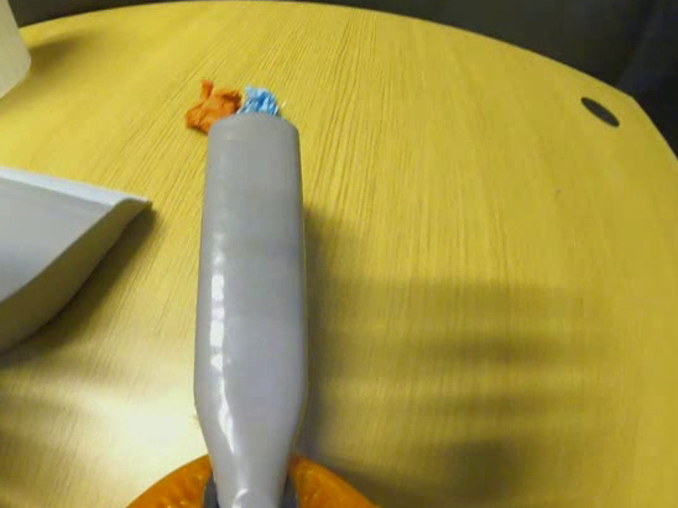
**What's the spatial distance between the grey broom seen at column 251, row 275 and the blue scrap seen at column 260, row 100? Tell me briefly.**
I'd say 0.185 m.

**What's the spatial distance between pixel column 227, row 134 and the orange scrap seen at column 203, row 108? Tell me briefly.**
I'd say 0.133 m.

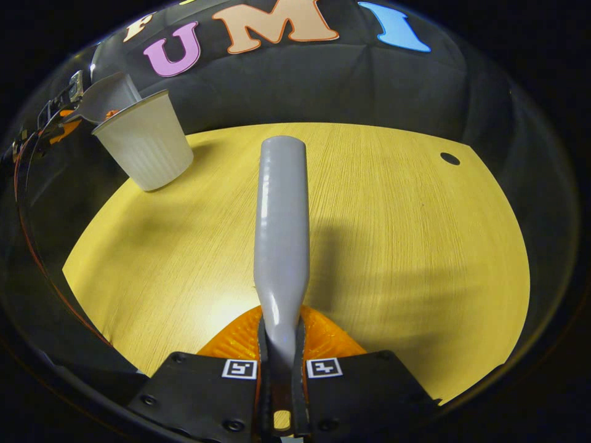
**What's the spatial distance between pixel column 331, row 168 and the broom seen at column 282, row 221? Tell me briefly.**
I'd say 0.196 m.

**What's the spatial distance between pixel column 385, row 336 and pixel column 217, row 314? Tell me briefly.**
I'd say 0.154 m.

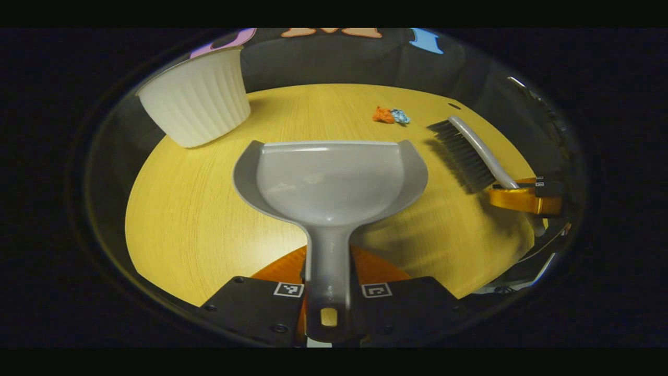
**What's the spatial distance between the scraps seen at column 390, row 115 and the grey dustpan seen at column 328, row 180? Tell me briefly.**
I'd say 0.180 m.

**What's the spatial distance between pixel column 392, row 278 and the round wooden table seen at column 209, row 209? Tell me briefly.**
I'd say 0.204 m.

